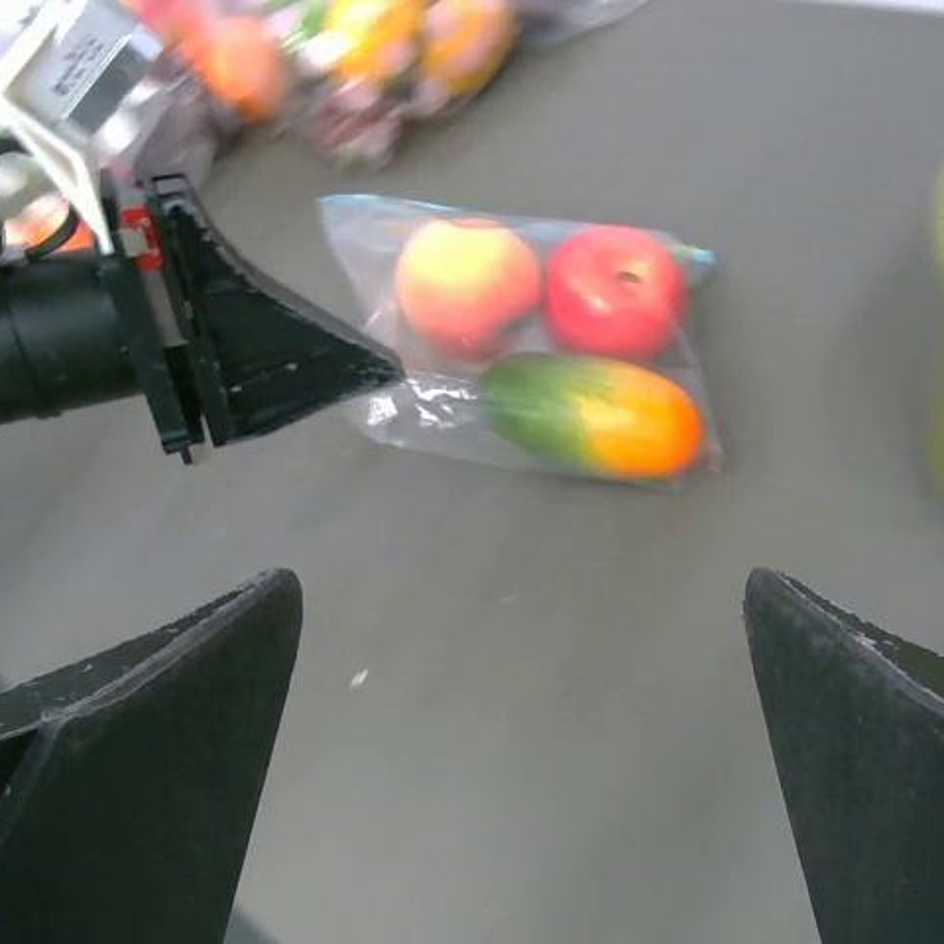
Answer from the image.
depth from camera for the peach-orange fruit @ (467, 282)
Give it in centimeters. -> 39.2 cm
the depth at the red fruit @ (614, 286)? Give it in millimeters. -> 393 mm
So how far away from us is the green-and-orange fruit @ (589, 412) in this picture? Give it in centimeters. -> 36.9 cm
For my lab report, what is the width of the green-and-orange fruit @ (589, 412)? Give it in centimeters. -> 5.8 cm
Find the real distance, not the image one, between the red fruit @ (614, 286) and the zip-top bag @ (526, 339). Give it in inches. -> 2.1 in
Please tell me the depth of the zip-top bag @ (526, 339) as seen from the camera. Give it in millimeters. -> 406 mm
